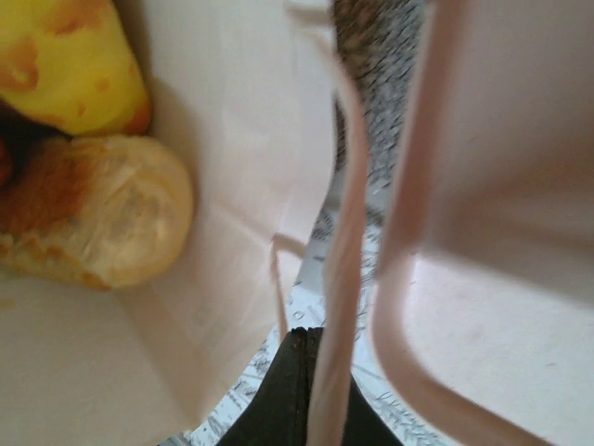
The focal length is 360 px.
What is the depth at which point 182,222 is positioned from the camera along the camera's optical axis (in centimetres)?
13.9

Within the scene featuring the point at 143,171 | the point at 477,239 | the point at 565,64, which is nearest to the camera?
the point at 565,64

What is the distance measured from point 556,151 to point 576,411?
7.5 cm

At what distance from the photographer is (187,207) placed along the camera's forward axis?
5.55 inches

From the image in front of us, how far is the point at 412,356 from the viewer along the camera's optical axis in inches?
5.17

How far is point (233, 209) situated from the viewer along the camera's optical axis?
14.4 cm

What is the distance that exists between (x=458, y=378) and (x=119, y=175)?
0.136 metres

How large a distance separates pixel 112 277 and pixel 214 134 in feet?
0.213

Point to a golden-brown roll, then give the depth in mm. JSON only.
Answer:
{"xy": [103, 223], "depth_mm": 124}

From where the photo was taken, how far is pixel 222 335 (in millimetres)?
153

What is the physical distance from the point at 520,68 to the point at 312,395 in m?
0.088

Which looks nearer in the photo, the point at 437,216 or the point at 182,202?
the point at 437,216

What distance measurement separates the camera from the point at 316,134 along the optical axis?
0.398 ft

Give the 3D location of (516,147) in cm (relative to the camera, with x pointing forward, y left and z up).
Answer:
(9.2, -5.6, 2.0)

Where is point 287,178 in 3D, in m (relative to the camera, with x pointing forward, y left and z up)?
(0.130, 0.004, 0.017)

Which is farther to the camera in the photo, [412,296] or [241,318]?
[241,318]

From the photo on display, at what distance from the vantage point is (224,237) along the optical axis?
148 mm

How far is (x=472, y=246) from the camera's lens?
0.347 feet
